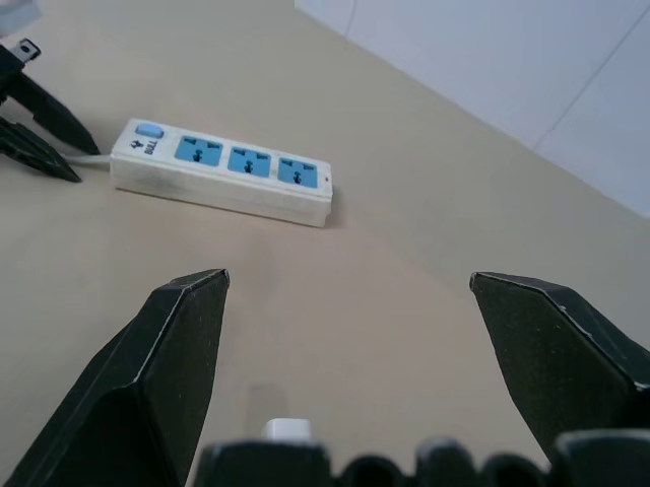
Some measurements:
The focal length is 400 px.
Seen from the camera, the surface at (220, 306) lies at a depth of 3.9 inches.
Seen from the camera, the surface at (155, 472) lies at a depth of 2.5 inches.
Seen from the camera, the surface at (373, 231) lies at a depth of 14.8 inches.
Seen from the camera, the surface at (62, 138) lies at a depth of 12.4 inches.
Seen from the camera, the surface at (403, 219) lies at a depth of 15.9 inches.
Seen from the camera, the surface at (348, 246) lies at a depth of 14.0 inches.
